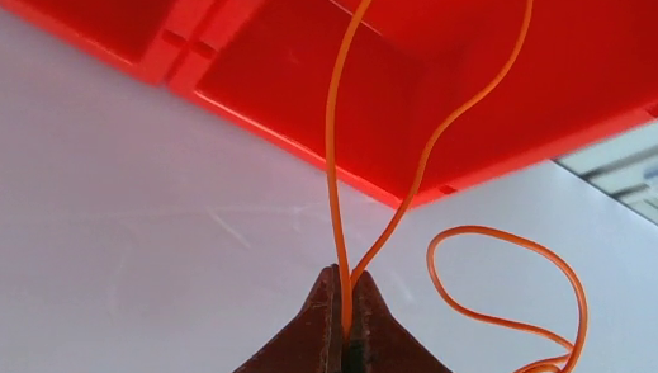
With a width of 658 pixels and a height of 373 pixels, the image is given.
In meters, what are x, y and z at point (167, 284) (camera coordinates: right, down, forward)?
(-0.058, 0.036, 0.199)

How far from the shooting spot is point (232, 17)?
0.547 ft

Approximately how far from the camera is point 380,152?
246 mm

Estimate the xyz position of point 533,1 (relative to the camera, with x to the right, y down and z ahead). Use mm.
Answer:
(81, -73, 217)

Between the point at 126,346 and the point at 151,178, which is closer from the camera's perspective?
the point at 126,346

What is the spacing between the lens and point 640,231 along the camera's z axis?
1.152ft

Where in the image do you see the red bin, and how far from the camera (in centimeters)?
(629,14), 17.4 centimeters

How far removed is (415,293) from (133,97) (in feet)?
0.480

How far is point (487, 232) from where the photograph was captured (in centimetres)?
28.3

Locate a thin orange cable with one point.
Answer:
(331, 116)

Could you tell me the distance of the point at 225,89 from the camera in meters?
0.213

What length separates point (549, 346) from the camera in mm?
283

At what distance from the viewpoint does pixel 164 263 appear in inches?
7.88

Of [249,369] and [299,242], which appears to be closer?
[249,369]

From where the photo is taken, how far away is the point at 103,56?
19.5 centimetres

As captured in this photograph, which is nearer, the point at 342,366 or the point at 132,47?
the point at 342,366

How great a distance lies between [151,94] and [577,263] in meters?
0.247

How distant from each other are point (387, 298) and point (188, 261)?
3.52 inches

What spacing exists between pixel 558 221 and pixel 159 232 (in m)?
0.225
